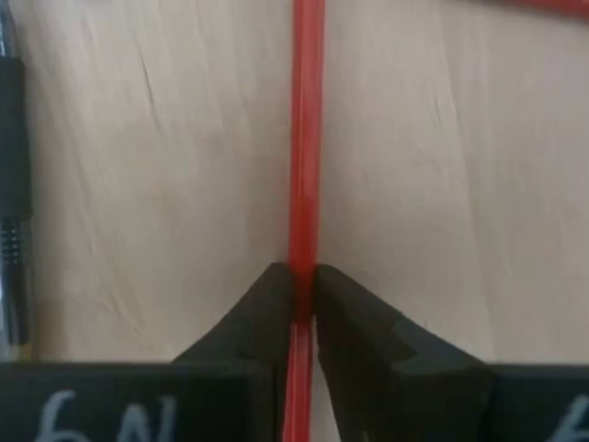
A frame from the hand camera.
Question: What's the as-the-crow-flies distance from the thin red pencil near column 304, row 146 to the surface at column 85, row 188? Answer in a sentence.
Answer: A straight line from the thin red pencil near column 304, row 146 to the surface at column 85, row 188 would be 5.6 cm long.

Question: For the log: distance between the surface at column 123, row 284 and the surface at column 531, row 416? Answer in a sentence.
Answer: As the crow flies, the surface at column 123, row 284 to the surface at column 531, row 416 is 9.3 cm.

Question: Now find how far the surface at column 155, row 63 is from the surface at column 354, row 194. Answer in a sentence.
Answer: The distance of the surface at column 354, row 194 from the surface at column 155, row 63 is about 5.8 cm.

